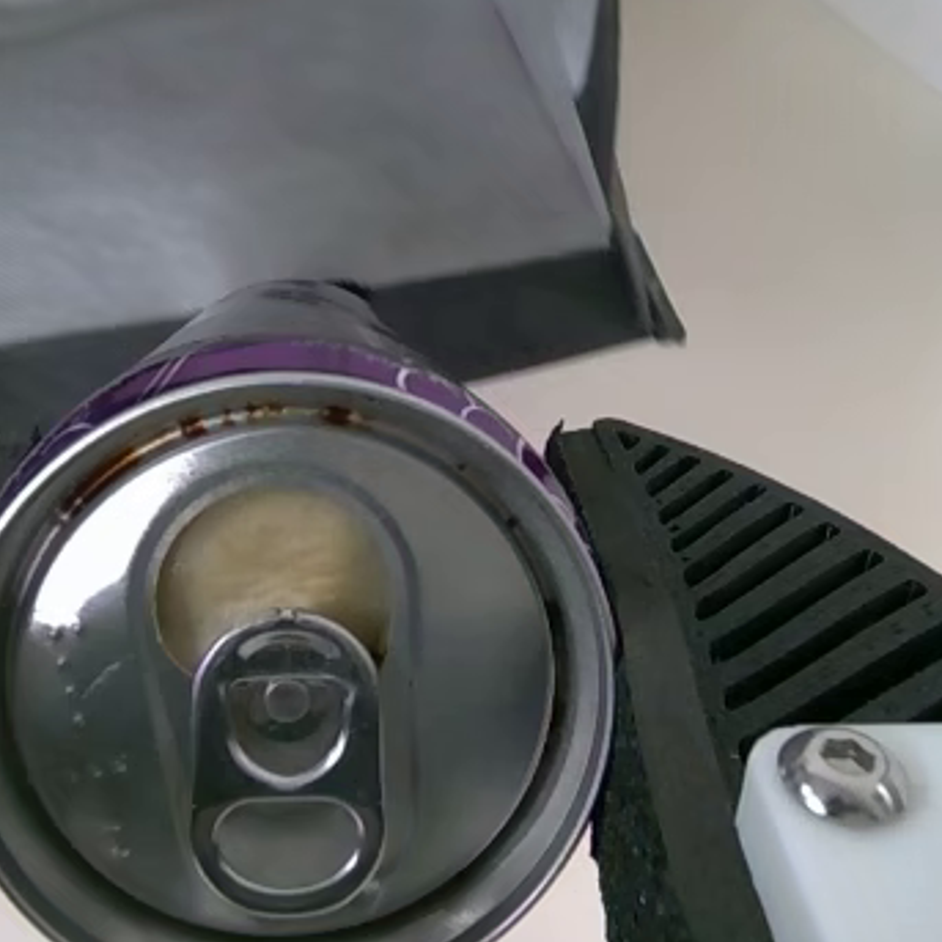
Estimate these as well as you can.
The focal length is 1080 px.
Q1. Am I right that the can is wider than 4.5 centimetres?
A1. Yes.

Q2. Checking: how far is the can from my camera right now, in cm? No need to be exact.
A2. 8 centimetres.

